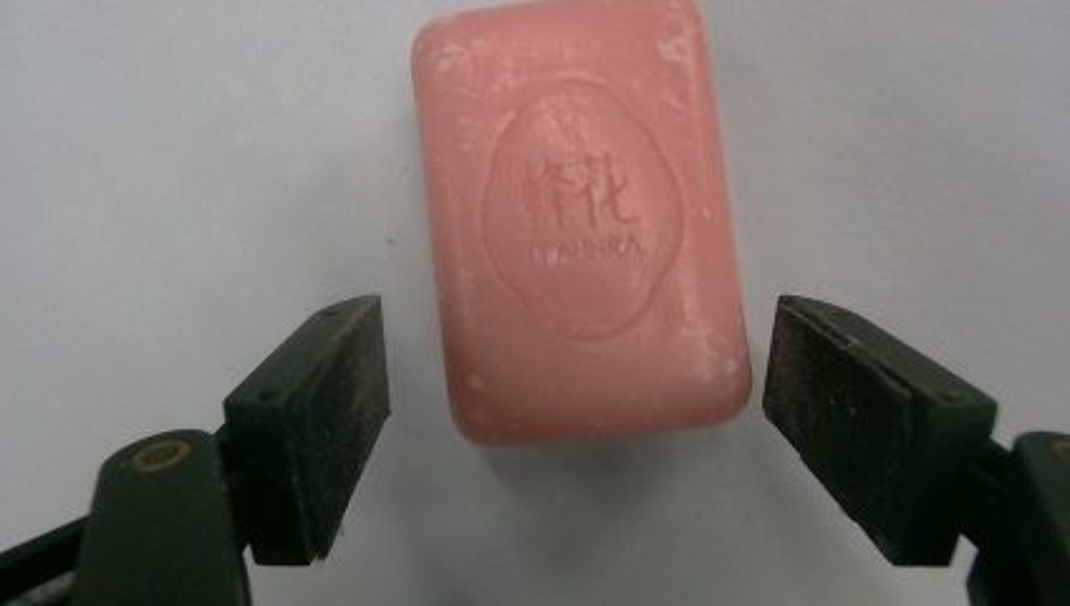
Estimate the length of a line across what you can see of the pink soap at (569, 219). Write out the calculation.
Physical size ≈ 4.9 cm
Edge pixels: (433, 235), (729, 202)
Size in the image = √((729 - 433)² + (235 - 202)²) = 298 px
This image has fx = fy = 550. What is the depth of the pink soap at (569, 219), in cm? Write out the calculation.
Distance = focal length · physical size / size in the image = 550 · 4.9 / 298 = 9.0 cm
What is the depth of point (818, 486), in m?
0.114
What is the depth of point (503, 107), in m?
0.091
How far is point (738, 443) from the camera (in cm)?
11.5
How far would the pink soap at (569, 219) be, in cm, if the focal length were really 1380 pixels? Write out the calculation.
Distance = focal length · physical size / size in the image = 1380 · 4.9 / 298 = 22.7 cm
